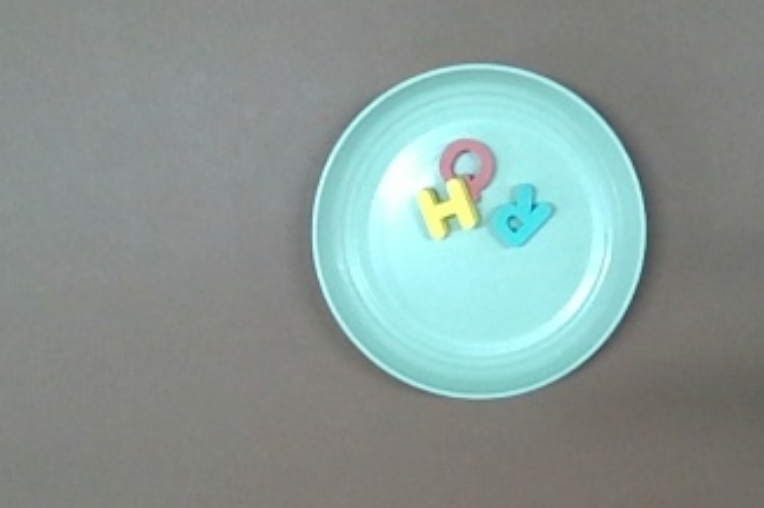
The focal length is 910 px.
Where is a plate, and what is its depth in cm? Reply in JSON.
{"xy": [478, 283], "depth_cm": 57.0}
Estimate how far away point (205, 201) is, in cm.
57.4
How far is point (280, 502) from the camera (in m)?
0.61
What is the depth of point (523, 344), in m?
0.57
